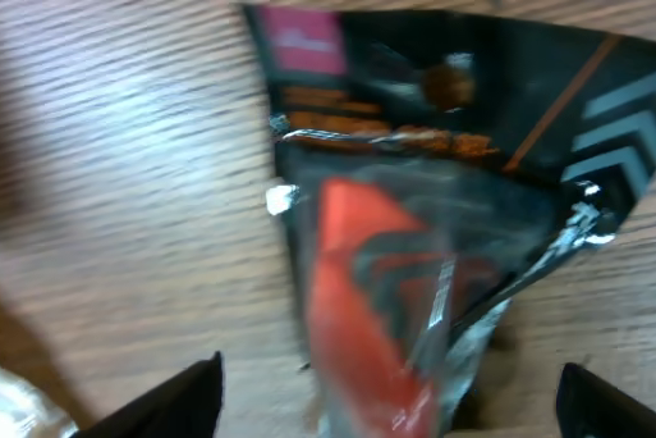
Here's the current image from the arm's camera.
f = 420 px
Specify the displacement of the fingertips to the packet @ (476, 129), resolved along the gripper's left-right, up-down and forward-back axes. Report lengths in millimetres. Count right and up and forward as positive.
+17, +55, +9
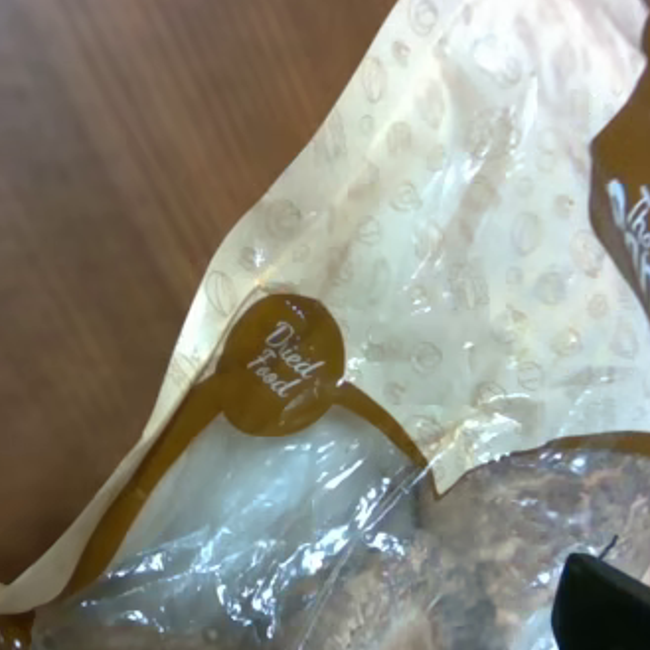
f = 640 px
Specify the displacement of the fingertips to the snack packet, resolved along the gripper's left-right, up-down and forward-back axes. Report lengths in millimetres. Count right and up and forward as positive.
+49, +12, +49
